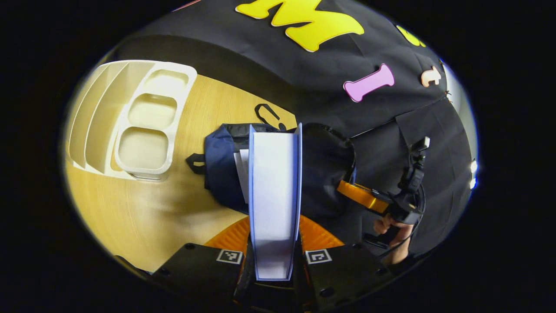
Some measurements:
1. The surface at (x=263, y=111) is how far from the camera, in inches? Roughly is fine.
23 in
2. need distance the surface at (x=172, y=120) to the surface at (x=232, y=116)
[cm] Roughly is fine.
31 cm
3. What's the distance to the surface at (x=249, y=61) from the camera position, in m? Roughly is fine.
0.38 m
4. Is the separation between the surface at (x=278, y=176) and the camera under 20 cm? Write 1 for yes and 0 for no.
1
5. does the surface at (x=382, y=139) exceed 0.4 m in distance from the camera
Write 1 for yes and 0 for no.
1
